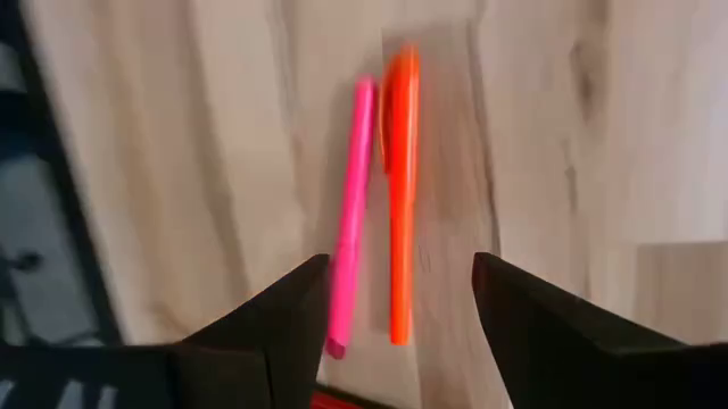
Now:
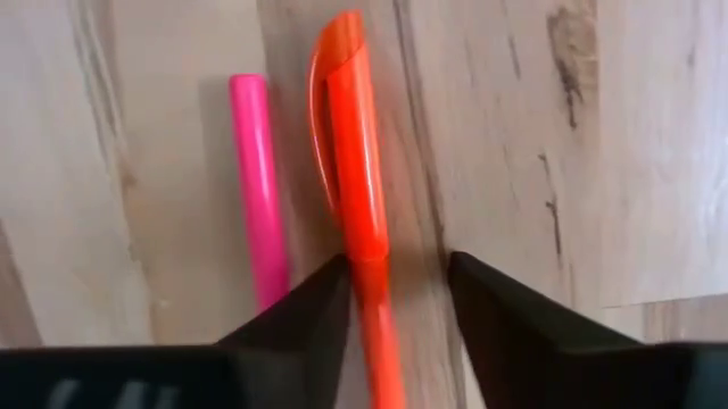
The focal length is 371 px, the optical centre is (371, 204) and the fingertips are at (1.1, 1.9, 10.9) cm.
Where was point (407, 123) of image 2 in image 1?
[473, 117]
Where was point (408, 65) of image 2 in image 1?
[475, 82]
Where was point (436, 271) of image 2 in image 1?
[485, 205]
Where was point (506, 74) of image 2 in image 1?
[539, 87]
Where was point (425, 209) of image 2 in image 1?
[481, 170]
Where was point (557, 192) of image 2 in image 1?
[575, 165]
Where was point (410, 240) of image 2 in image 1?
[469, 187]
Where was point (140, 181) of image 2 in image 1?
[304, 148]
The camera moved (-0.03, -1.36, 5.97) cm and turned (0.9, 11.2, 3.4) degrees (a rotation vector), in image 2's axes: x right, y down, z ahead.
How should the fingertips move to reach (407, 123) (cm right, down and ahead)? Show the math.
In image 1: (473, 117)
Lens distortion: small
With the camera's turn undone = (473, 117) rotated by (-0.9, -11.2, -3.4) degrees = (393, 122)
Shift in x = 393 - 407 = -14 px
Pixels from centre = 393 - 371 = 22 px
Depth = (focal length * move right - pixels from centre * move ahead) / shift = (371 * (-0.03) - 22 * 5.97) / (-14) = (-11.13 - 131.34) / (-14) = -142.47 / (-14) = 10.2 cm
Right of the camera = (x - centre x) * depth / focal length = (407 - 371) * 10.2 / 371 = 1.0 cm
Down from the camera = (y - centre y) * depth / focal length = (123 - 204) * 10.2 / 371 = -2.2 cm
Offset = (right, down, depth) - fingertips = (1.0, -2.2, 10.2) - (1.1, 1.9, 10.9) = (-0.1, -4.1, -0.7) cm
Is that point where the fingertips would close? no
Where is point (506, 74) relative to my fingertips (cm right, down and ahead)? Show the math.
In image 1: (539, 87)
Lens distortion: small
With the camera's turn undone = (539, 87) rotated by (-0.9, -11.2, -3.4) degrees = (451, 93)
Shift in x = 451 - 506 = -55 px
Pixels from centre = 451 - 371 = 80 px
Depth = (focal length * move right - pixels from centre * move ahead) / shift = (371 * (-0.03) - 80 * 5.97) / (-55) = (-11.13 - 477.6) / (-55) = -488.73 / (-55) = 8.9 cm
Right of the camera = (x - centre x) * depth / focal length = (506 - 371) * 8.9 / 371 = 3.2 cm
Down from the camera = (y - centre y) * depth / focal length = (74 - 204) * 8.9 / 371 = -3.1 cm
Offset = (right, down, depth) - fingertips = (3.2, -3.1, 8.9) - (1.1, 1.9, 10.9) = (2.1, -5.0, -2.0) cm
Is that point where the fingertips would close? no
